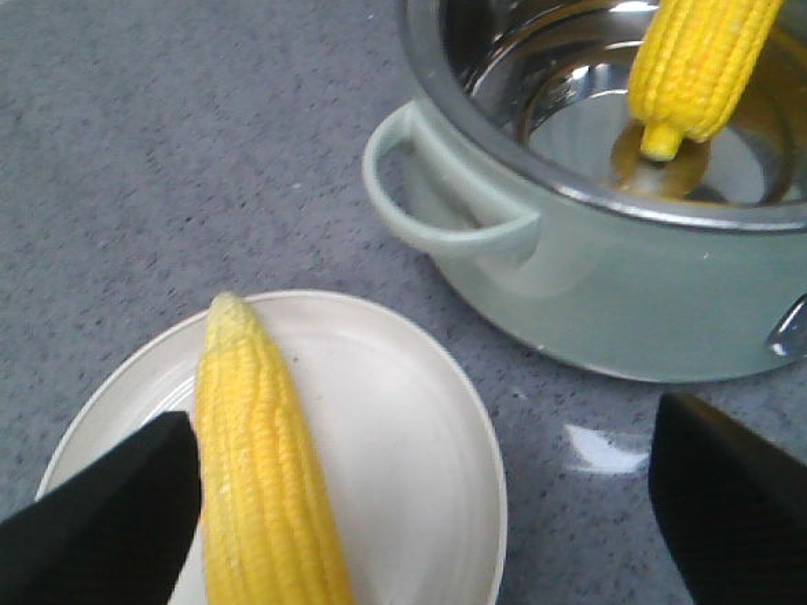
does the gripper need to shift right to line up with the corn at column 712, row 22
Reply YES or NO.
YES
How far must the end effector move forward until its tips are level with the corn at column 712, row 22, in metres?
about 0.210 metres
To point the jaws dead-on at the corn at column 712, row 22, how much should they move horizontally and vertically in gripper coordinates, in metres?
0.127 metres right; 0.065 metres up
